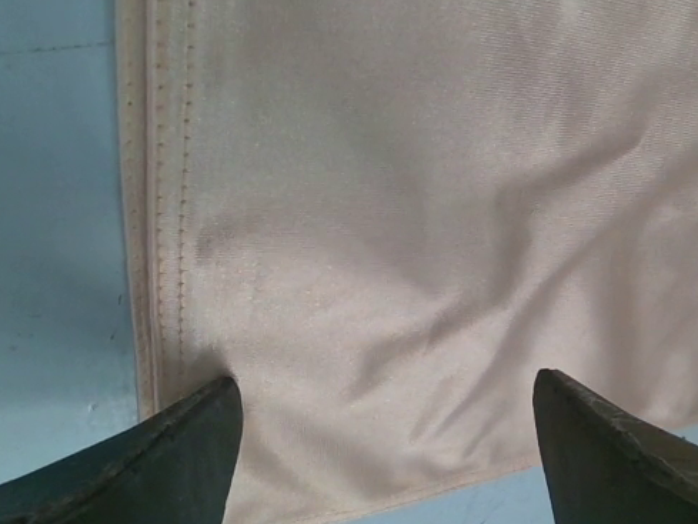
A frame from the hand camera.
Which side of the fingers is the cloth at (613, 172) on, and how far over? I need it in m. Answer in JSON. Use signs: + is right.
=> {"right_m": 0.060}
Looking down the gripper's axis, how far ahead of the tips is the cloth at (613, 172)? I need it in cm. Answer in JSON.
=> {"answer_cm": 4.6}
